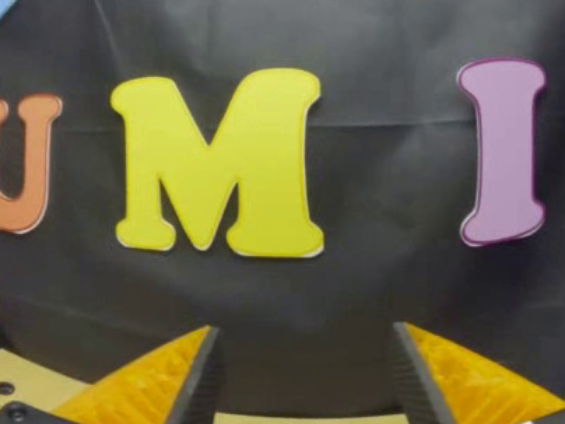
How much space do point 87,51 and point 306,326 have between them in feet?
2.270

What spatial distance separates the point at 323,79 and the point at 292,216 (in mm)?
245

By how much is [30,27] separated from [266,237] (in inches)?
28.06

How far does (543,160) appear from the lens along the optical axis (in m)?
0.648

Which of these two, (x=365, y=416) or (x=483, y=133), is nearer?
(x=483, y=133)

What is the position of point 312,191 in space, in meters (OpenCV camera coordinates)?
(0.047, -0.037, 0.702)

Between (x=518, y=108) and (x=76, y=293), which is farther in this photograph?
(x=76, y=293)

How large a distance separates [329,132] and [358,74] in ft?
0.363

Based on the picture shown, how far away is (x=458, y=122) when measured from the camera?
25.52 inches

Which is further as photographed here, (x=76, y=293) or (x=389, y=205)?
(x=76, y=293)

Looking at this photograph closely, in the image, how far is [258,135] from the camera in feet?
2.315

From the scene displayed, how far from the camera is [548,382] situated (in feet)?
2.293

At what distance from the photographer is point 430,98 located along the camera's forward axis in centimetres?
65.2

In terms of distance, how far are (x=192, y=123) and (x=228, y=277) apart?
292mm

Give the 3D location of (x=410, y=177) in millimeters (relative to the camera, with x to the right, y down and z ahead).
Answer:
(192, -58, 669)

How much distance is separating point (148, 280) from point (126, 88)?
0.382 m

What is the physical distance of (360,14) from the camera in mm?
661

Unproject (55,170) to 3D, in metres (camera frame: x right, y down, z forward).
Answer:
(-0.442, -0.085, 0.816)

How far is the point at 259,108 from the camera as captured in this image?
700 millimetres

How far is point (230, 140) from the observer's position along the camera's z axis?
716mm

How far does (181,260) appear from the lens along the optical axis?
764mm
